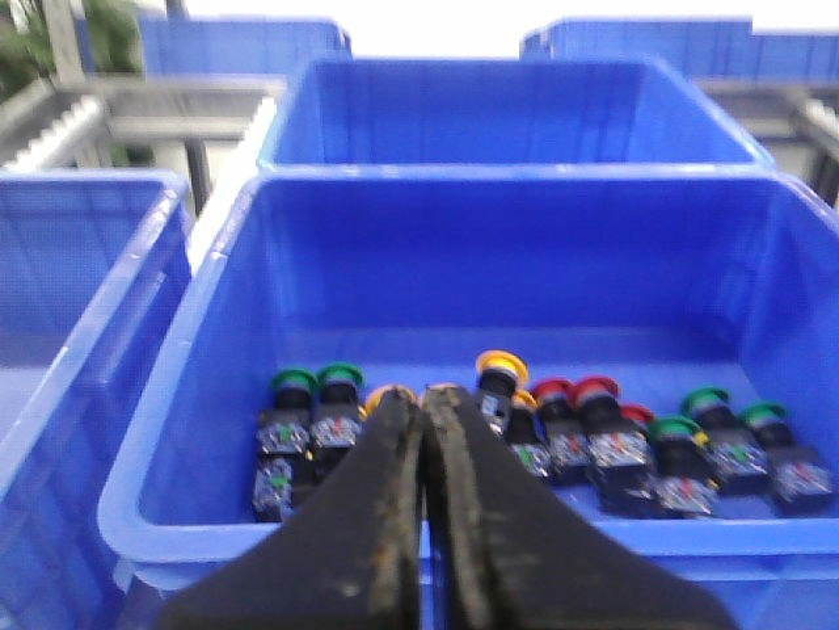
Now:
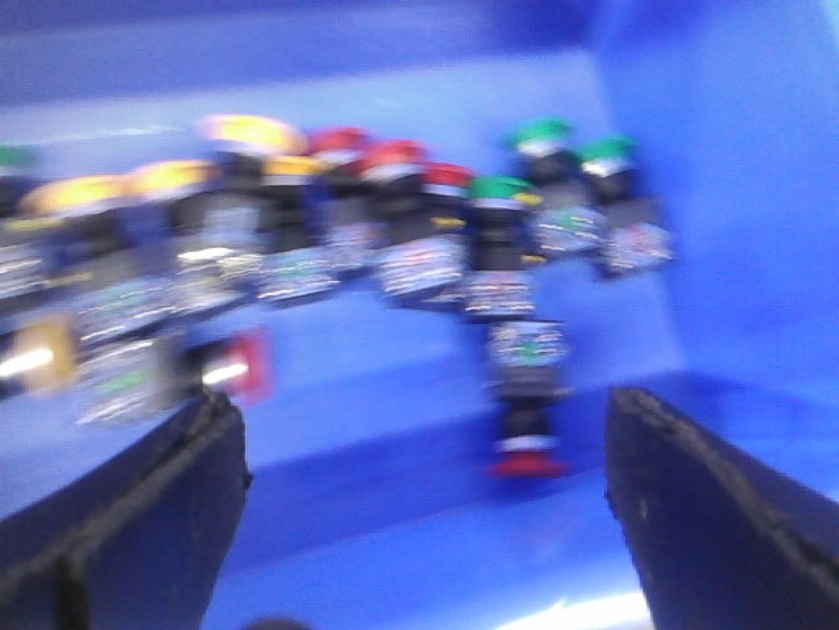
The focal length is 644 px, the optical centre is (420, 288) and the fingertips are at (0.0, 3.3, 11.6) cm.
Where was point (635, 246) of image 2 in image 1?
[800, 478]
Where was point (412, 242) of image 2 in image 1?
[610, 435]
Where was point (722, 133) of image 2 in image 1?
out of view
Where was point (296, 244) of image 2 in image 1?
[527, 442]
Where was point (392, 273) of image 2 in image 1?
[598, 455]
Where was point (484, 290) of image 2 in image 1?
[673, 489]
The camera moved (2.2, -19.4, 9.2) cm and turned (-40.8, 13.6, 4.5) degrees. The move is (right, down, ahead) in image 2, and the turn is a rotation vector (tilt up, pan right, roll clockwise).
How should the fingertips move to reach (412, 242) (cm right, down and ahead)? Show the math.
Same point in image 1: (610, 435)
Lens distortion: small
Corrected for the turn = (610, 435) rotated by (40.8, -13.6, -4.5) degrees = (449, -63)
Shift in y = -63 − 242 = -305 px
Pixels from centre = -63 − 288 = -351 px
Depth = (focal length × move down − pixels from centre × move ahead) / shift = (644 × (-19.4) − (-351) × 9.2) / (-305) = (-12493.6 − (-3229.2)) / (-305) = -9264.4 / (-305) = 30.4 cm
Right of the camera = (x − centre x) × depth / focal length = (412 − 420) × 30.4 / 644 = -0.4 cm
Down from the camera = (y − centre y) × depth / focal length = (242 − 288) × 30.4 / 644 = -2.2 cm
Offset = (right, down, depth) − fingertips = (-0.4, -2.2, 30.4) − (0.0, 3.3, 11.6) = (-0.4, -5.5, 18.8) cm
If I closed now, would that point be between the fingertips? no
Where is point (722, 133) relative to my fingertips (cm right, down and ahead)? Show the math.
Same point in image 1: out of view, so can't triangulate
Depth ≈ 30.9 cm
Right of the camera ≈ 14.3 cm
Down from the camera ≈ -7.3 cm
Offset = (right, down, depth) − fingertips = (14.3, -7.3, 30.9) − (0.0, 3.3, 11.6) = (14.3, -10.6, 19.3) cm
If I closed now, would that point be between the fingertips? no
